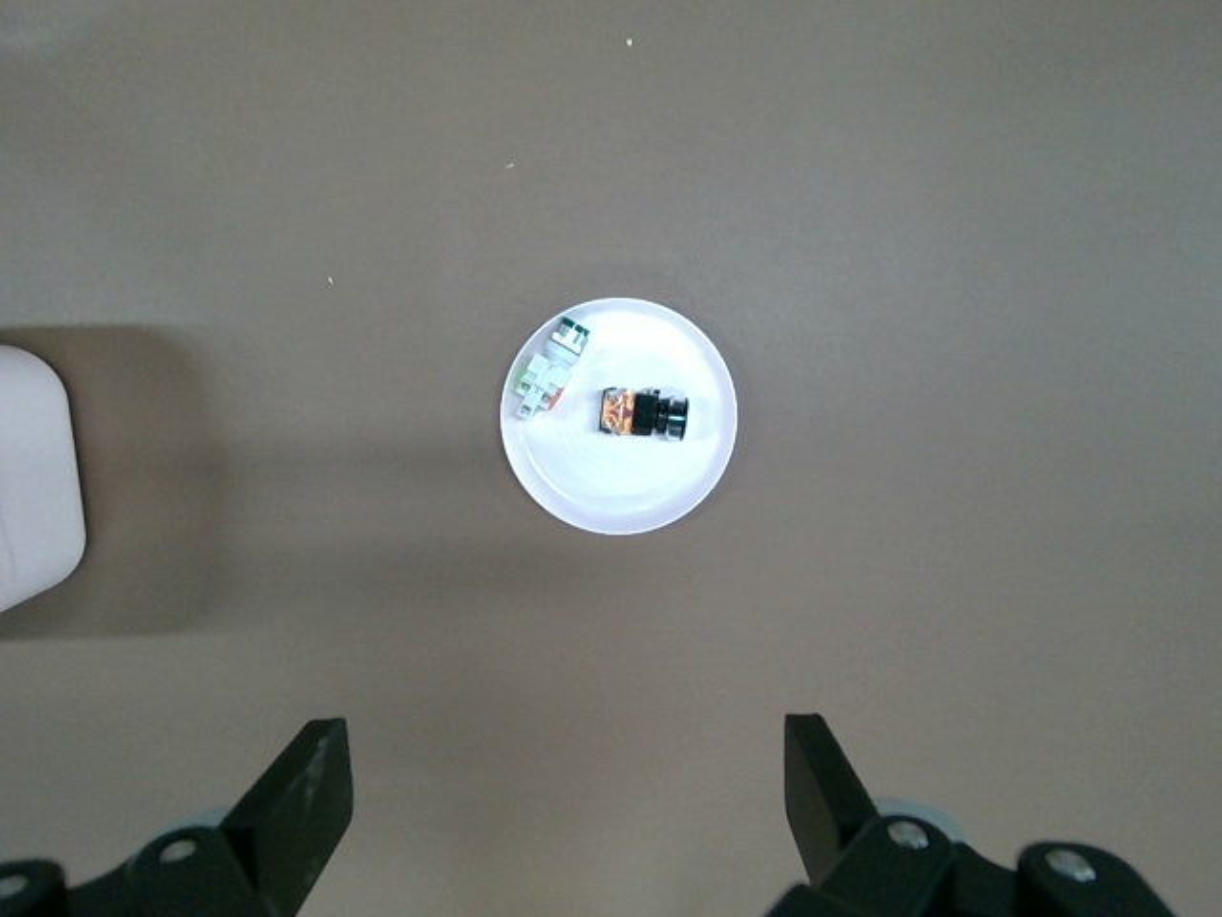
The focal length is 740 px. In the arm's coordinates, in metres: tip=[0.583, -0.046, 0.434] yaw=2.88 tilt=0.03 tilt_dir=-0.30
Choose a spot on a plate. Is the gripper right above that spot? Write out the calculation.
Plate: at (613, 486)
Going straight down, the gripper lands at: (614, 473)
Error right in the image ≈ 0.000 m
Error up in the image ≈ -0.010 m
Image right, in the arm's axes = (cos(yaw), sin(yaw)) = (cos(2.88), sin(2.88)) = (-0.966, 0.259)
Image up, in the arm's axes = (-sin(yaw), cos(yaw)) = (-0.259, -0.966)
Move = error right * image right + error up * image up = 0.000 * (-0.966, 0.259) + (-0.010) * (-0.259, -0.966) = (0.003, 0.010) m
Goal = tip + move = (0.583, -0.046) + (0.003, 0.010) = (0.586, -0.036) m
Length of the move = sqrt(0.003^2 + 0.010^2) = 0.010 m
Lined up (within 0.02 m)? 0.010 < 0.02, so yes
